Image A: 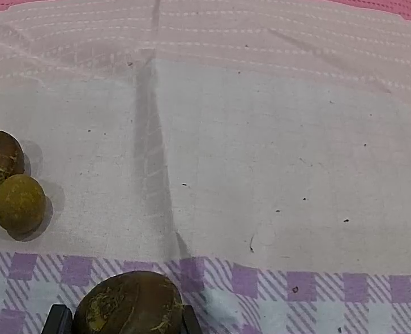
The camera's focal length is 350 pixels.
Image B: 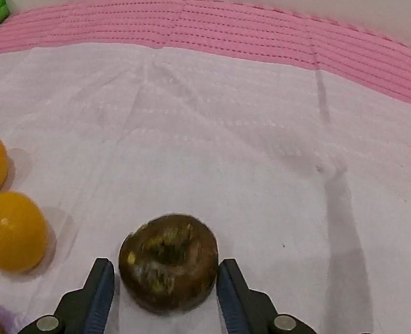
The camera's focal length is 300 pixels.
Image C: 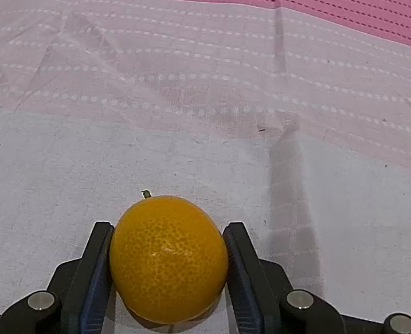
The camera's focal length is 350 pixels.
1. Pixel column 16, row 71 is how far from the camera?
0.176 m, roughly.
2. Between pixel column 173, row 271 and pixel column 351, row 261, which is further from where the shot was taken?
Pixel column 351, row 261 lies farther out.
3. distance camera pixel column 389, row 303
I'd estimate 0.116 m.
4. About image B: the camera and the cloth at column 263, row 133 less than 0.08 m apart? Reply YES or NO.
NO.
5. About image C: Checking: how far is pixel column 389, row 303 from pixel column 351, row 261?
Approximately 0.024 m.
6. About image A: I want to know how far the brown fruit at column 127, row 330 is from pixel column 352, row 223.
I get 0.112 m.
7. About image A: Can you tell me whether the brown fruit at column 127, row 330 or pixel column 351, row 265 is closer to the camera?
That would be the brown fruit at column 127, row 330.
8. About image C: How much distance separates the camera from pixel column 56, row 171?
Maybe 0.140 m.
